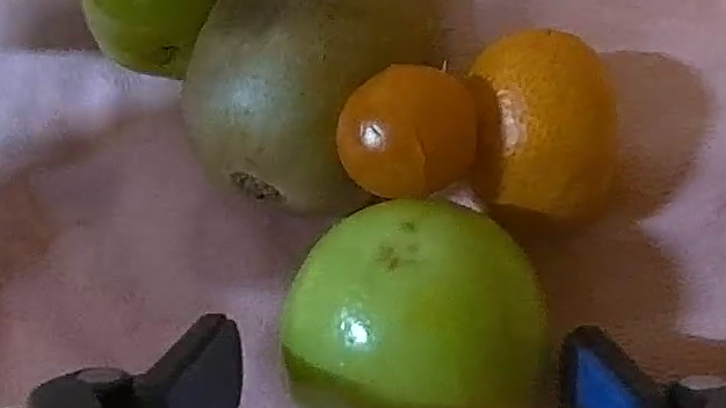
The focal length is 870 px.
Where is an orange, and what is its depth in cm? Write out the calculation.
Pixel: (409, 123)
Edge pixels: (336, 131), (477, 131)
Span in the image = 477 - 336 = 141 px
Actual span: about 2.5 cm
Distance = focal length * actual span / span in the image = 870 * 2.5 / 141 = 15.4 cm
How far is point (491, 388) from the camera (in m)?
0.13
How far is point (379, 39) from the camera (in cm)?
17.0
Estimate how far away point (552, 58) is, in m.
0.16
